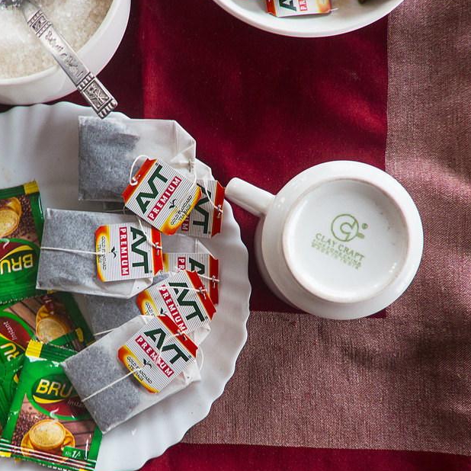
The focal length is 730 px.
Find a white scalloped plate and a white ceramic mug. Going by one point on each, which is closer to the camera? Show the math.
White scalloped plate: at (57, 182), depth ≈ 39.1 cm
White ceramic mug: at (334, 238), depth ≈ 34.3 cm
Comparison: 34.3 < 39.1
Closer: white ceramic mug
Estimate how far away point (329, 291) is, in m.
0.337
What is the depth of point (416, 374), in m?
0.400
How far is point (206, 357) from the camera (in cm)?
37.9
